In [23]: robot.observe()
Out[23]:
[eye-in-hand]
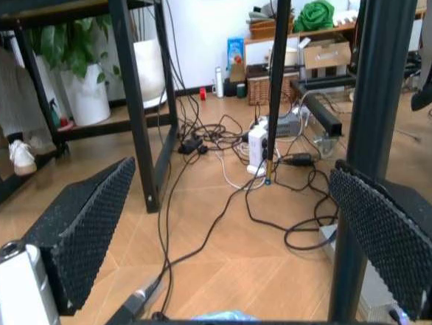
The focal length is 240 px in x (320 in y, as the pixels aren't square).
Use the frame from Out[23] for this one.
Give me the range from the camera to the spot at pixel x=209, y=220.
100.5 cm
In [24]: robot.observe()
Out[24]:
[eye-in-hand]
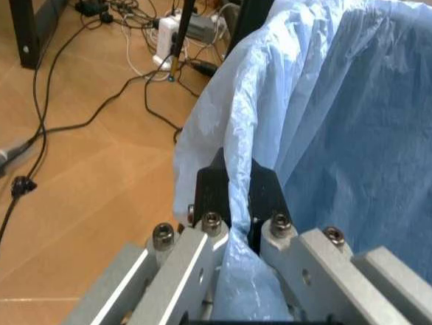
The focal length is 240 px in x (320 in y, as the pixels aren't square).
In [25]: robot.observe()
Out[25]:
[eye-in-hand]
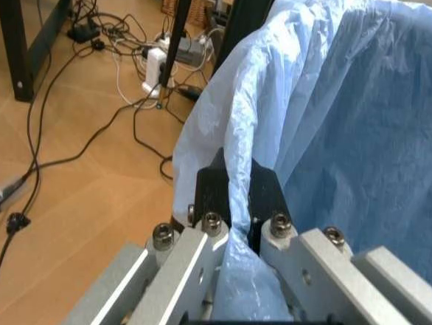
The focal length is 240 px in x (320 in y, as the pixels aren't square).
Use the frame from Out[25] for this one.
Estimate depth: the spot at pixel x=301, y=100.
16.7 cm
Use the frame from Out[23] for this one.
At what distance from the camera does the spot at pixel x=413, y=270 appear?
7.9 cm
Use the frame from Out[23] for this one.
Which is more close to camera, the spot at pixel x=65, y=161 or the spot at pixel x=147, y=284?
the spot at pixel x=147, y=284
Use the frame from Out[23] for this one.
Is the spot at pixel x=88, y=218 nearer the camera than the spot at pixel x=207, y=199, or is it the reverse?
the spot at pixel x=88, y=218
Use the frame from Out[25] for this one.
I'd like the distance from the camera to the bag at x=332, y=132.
19.0 cm
